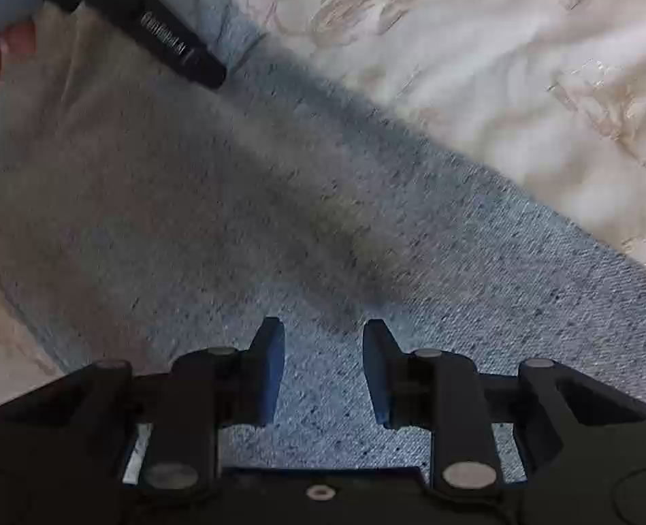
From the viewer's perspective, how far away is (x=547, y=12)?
0.200 meters

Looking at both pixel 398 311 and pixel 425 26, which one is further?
pixel 425 26

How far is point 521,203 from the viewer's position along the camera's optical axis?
0.175 meters

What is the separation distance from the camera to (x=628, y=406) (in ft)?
0.231

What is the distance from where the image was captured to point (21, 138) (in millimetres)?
278

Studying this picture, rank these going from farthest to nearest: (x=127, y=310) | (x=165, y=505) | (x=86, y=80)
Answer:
(x=86, y=80) > (x=127, y=310) > (x=165, y=505)

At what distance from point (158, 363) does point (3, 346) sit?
4.40 inches

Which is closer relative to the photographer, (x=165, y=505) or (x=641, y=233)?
(x=165, y=505)

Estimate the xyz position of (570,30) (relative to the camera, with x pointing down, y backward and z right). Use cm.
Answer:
(-10.2, -19.3, 11.3)

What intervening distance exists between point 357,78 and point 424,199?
68 mm

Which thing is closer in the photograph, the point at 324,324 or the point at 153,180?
the point at 324,324

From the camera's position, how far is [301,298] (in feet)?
0.621

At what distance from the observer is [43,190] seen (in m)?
0.257

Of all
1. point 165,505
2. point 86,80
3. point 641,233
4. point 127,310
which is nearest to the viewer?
point 165,505

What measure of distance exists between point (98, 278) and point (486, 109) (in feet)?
0.623

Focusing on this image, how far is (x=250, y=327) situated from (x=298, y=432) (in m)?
0.044

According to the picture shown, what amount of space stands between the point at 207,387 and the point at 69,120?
0.248 meters

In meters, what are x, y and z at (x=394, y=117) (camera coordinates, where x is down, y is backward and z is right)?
(-0.059, -0.202, 0.030)

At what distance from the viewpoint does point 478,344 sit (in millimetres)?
166

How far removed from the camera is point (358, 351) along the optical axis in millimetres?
175

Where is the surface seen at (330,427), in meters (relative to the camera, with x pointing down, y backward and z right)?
(0.056, -0.166, 0.002)

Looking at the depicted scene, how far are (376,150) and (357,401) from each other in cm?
9.6

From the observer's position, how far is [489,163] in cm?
18.4
